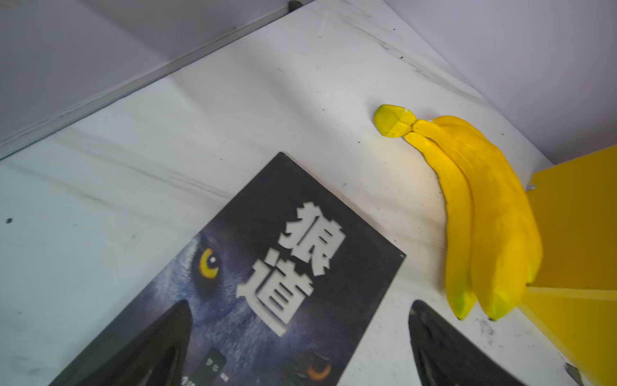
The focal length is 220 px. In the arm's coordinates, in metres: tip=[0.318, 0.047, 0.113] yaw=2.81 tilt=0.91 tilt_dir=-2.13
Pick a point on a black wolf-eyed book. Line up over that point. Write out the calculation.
Black wolf-eyed book: at (266, 267)
Spot straight below the gripper: (274, 303)
Gap right in the picture ≈ -0.007 m
Gap up in the picture ≈ 0.024 m
Picture right, in the arm's axes = (cos(yaw), sin(yaw)) = (cos(2.81), sin(2.81)) = (-0.946, 0.326)
Picture up, in the arm's axes = (-sin(yaw), cos(yaw)) = (-0.326, -0.946)
Move = gap right × picture right + gap up × picture up = -0.007 × (-0.946, 0.326) + 0.024 × (-0.326, -0.946) = (-0.001, -0.025) m
Goal = tip + move = (0.318, 0.047) + (-0.001, -0.025) = (0.317, 0.022) m
Length of the move = √((-0.001)² + (-0.025)²) = 0.025 m
Lined up before the move (within 0.02 m)? 0.025 ≥ 0.02, so no
